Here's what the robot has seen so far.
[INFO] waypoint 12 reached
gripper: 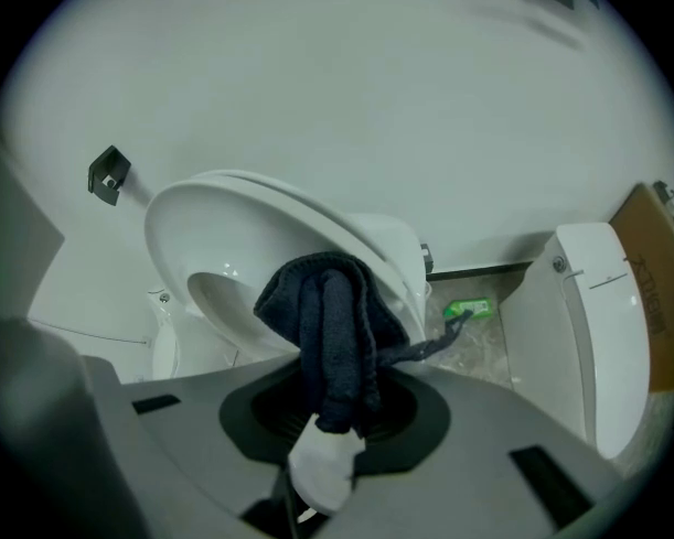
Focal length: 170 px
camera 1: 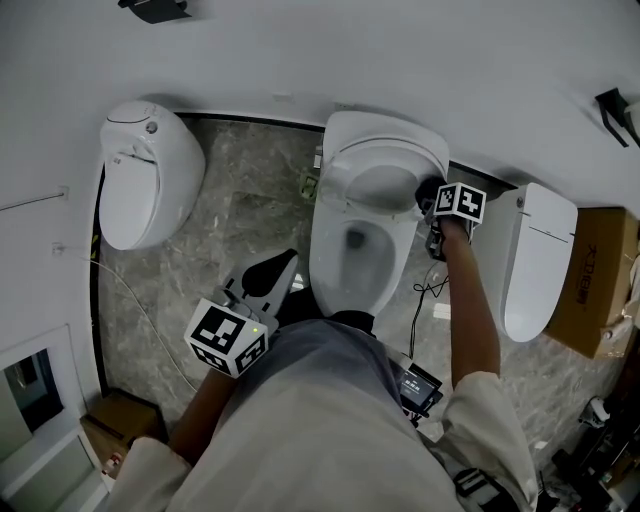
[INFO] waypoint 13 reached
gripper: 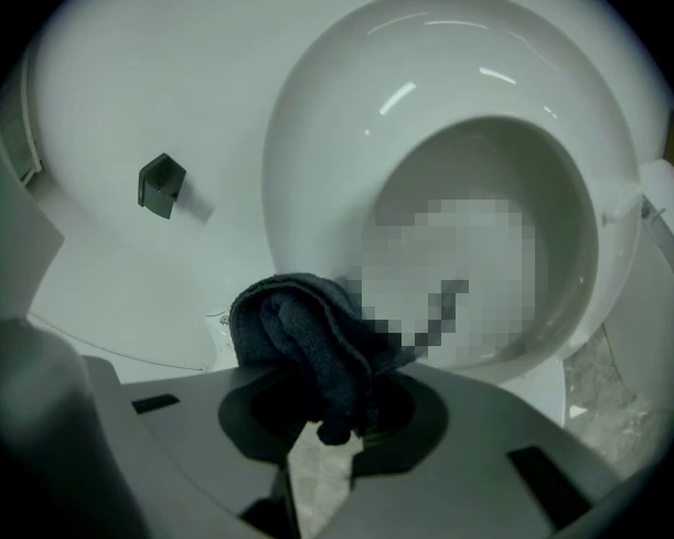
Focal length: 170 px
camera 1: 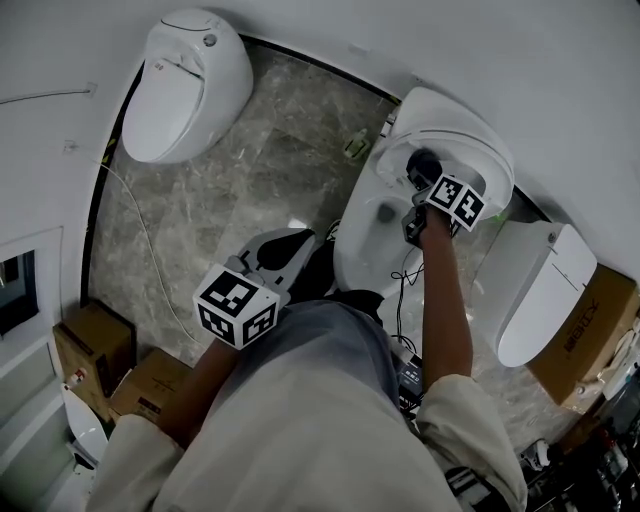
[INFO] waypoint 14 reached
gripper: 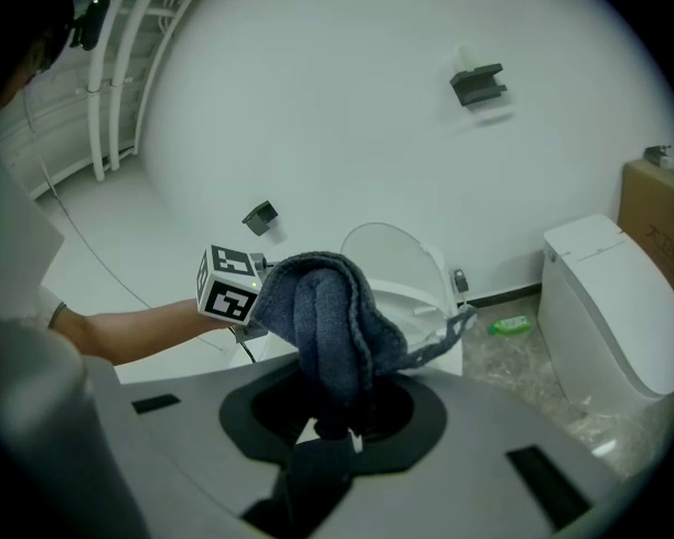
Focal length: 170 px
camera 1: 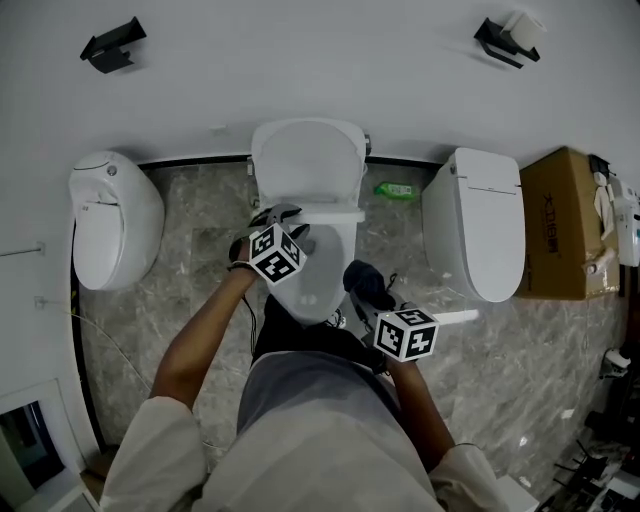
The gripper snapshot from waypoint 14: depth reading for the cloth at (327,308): 3.1 in
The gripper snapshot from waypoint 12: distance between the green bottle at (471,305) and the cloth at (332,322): 33.5 in
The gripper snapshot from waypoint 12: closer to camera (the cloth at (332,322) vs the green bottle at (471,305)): the cloth
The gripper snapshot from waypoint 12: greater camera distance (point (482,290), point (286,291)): point (482,290)
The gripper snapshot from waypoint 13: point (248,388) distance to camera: 2.2 in
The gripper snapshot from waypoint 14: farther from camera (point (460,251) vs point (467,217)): point (460,251)
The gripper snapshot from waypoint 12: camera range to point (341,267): 3.9 in
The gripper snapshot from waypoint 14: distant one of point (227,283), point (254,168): point (254,168)
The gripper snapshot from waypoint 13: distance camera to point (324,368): 3.0 in
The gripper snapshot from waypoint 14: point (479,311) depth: 32.1 in
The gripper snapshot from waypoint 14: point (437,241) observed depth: 27.7 in
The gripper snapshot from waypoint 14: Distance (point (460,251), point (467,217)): 6.8 in
